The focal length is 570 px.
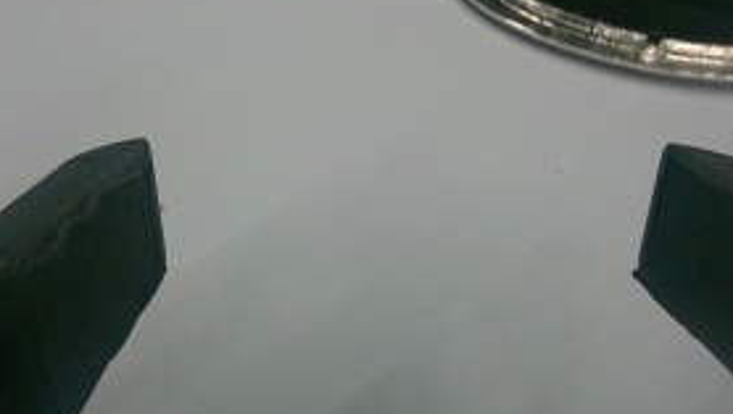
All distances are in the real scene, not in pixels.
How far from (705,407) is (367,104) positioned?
134 mm

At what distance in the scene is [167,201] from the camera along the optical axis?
0.566 ft

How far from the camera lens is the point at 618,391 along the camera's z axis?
13.6cm

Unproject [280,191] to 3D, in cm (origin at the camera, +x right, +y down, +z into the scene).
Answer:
(-2.6, -0.5, 17.6)

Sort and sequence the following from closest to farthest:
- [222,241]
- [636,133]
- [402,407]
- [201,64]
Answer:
[402,407]
[222,241]
[636,133]
[201,64]

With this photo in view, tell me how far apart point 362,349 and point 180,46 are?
5.82 inches

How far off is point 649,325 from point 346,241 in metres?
0.083

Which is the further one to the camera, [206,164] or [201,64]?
[201,64]

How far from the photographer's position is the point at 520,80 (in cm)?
21.3

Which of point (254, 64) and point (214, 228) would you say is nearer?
point (214, 228)

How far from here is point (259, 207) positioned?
17.1cm

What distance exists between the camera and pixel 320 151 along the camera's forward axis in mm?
187

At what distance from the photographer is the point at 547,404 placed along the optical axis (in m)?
0.134

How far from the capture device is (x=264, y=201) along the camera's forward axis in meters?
0.172

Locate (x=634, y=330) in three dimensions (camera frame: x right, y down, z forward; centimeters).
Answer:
(6.8, 3.2, 14.6)

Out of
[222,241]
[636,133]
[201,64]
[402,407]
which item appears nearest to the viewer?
[402,407]

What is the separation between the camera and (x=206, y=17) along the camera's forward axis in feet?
0.783

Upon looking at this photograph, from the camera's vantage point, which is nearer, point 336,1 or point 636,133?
point 636,133

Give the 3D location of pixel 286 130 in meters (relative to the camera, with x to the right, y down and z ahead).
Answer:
(-0.027, -0.026, 0.193)

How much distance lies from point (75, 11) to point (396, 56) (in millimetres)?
140

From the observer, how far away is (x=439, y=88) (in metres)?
0.209

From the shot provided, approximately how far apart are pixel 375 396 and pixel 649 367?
6.7 centimetres

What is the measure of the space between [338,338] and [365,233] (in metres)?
0.034
